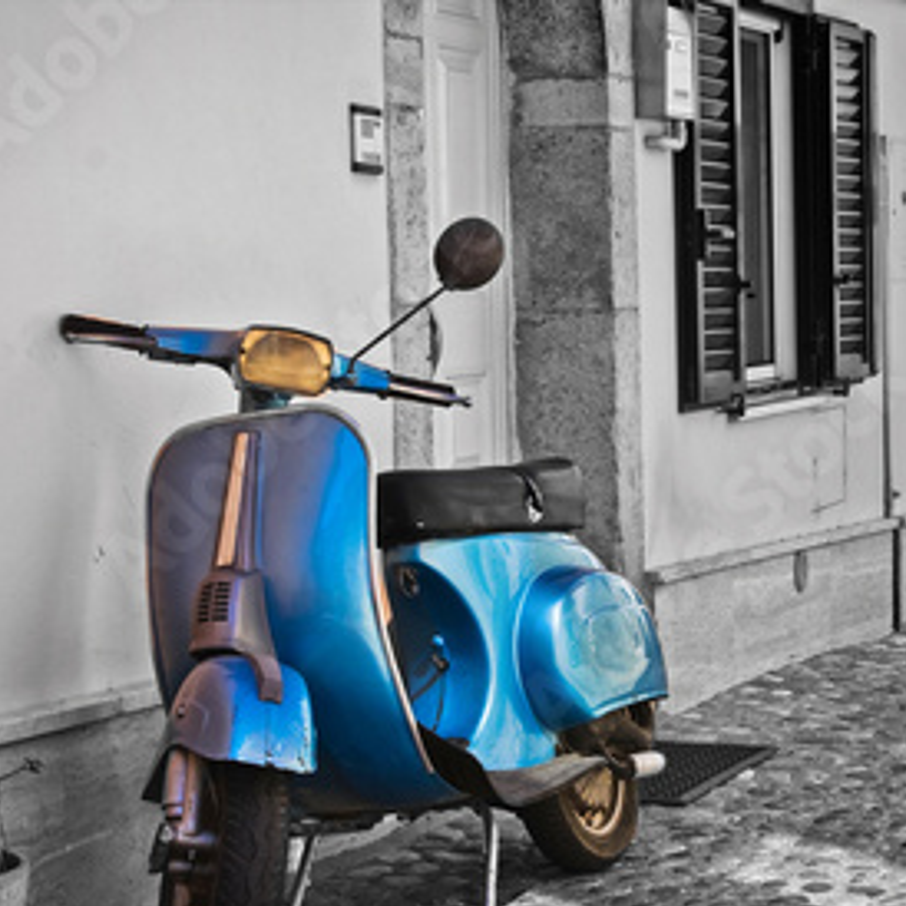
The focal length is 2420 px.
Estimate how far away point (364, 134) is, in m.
6.582
